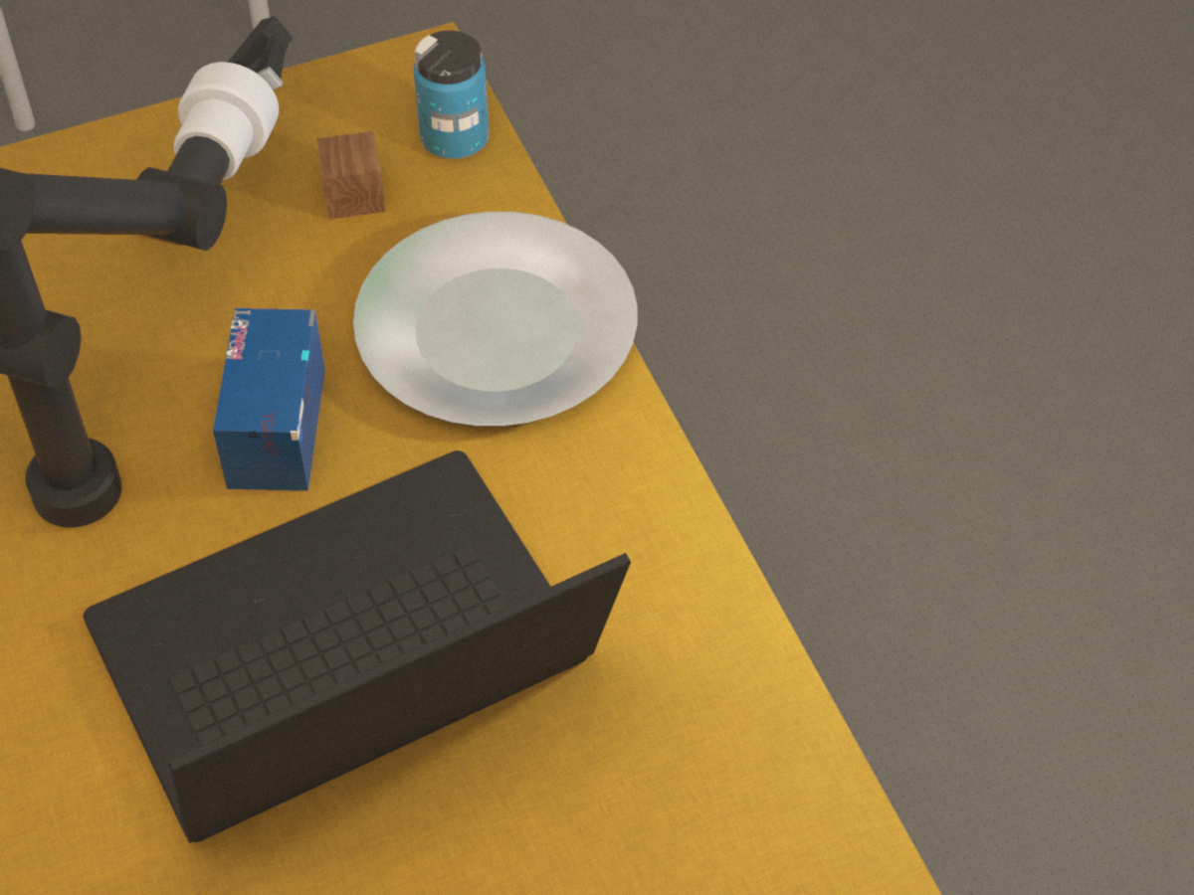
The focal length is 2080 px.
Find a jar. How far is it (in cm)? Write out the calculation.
Location: (451, 94)
Endpoints: (446, 30), (454, 158)
Apparent size = √((454 − 446)² + (158 − 30)²) = 128 px
Real size ≈ 12.1 cm
Depth = focal length × real size ÷ apparent size = 2080 × 12.1 ÷ 128 = 196.6 cm
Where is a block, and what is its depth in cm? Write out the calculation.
Location: (351, 175)
Endpoints: (345, 134), (357, 215)
Apparent size = √((357 − 345)² + (215 − 134)²) = 82 px
Real size ≈ 7.5 cm
Depth = focal length × real size ÷ apparent size = 2080 × 7.5 ÷ 82 = 190.2 cm
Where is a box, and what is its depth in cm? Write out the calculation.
Location: (270, 400)
Endpoints: (256, 489), (281, 309)
Apparent size = √((281 − 256)² + (489 − 309)²) = 182 px
Real size ≈ 15.4 cm
Depth = focal length × real size ÷ apparent size = 2080 × 15.4 ÷ 182 = 176.0 cm
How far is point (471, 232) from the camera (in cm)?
190.9
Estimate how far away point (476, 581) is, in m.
1.68
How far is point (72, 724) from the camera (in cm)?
161.5
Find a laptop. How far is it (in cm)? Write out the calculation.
Location: (332, 627)
Endpoints: (135, 728), (524, 545)
Apparent size = √((524 − 135)² + (728 − 545)²) = 430 px
Real size ≈ 34.0 cm
Depth = focal length × real size ÷ apparent size = 2080 × 34.0 ÷ 430 = 164.5 cm
